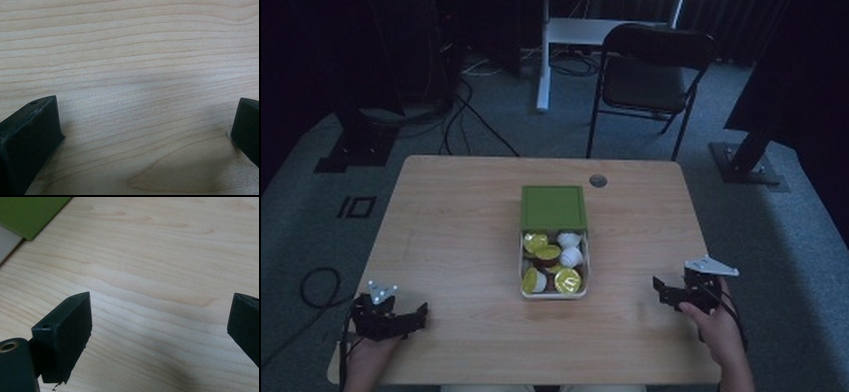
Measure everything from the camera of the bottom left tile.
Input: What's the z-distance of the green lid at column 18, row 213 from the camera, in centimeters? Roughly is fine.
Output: It's about 20 cm away.
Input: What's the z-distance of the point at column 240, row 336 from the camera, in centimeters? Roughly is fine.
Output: It's about 8 cm away.
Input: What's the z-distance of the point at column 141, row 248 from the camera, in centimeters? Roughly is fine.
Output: It's about 20 cm away.
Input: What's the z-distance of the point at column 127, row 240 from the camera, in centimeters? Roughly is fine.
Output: It's about 21 cm away.
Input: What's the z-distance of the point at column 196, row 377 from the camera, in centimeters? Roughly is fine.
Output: It's about 13 cm away.
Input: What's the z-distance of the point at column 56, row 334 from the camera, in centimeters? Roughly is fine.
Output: It's about 6 cm away.
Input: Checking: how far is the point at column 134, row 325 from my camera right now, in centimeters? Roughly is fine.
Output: Somewhere near 15 cm.
